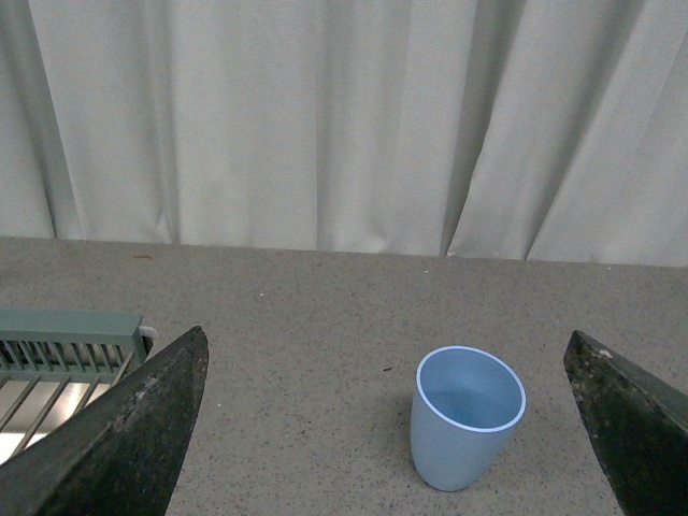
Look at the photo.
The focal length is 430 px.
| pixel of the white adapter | White adapter not visible. |
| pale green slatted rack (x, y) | (63, 345) |
